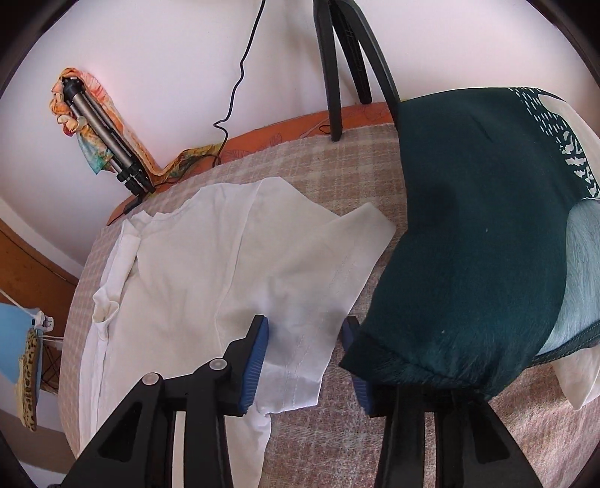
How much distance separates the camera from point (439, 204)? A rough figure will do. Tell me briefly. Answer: In camera coordinates, point (439, 204) has a depth of 7 cm.
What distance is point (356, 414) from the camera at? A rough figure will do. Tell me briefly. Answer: The range from the camera to point (356, 414) is 9 cm.
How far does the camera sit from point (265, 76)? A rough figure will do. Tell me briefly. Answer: The depth of point (265, 76) is 23 cm.
